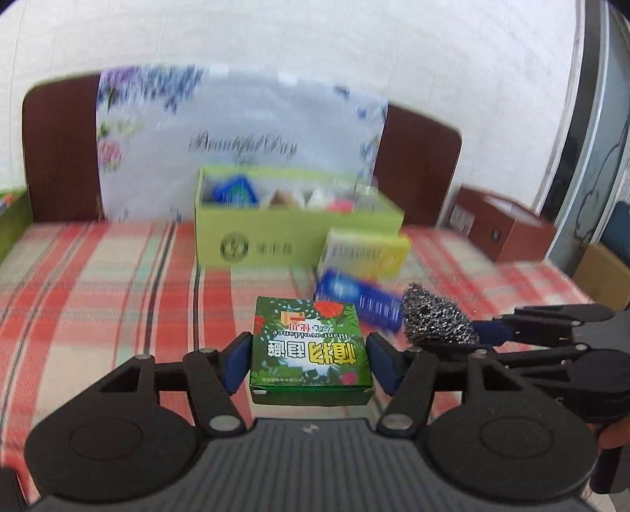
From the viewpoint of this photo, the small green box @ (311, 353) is 0.13 meters away.
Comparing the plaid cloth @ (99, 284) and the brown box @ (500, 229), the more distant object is the brown box.
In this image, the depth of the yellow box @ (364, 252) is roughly 0.38 meters.
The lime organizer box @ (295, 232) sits 0.37 meters from the camera.
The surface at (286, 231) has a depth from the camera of 0.36 meters.
